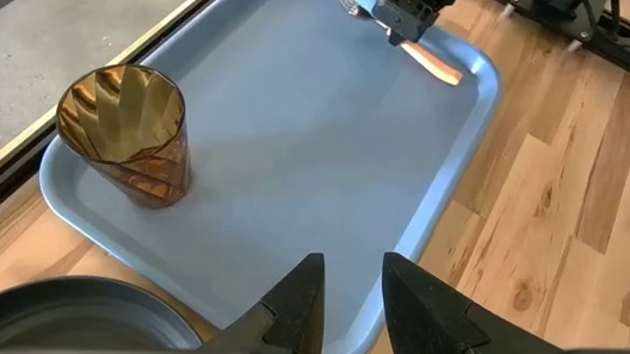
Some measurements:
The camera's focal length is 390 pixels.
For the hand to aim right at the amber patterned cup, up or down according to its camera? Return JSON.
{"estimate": "up"}

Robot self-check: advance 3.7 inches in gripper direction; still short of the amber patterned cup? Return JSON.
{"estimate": true}

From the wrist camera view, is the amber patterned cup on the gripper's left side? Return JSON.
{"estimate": true}

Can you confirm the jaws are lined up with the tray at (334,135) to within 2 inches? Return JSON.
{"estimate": true}

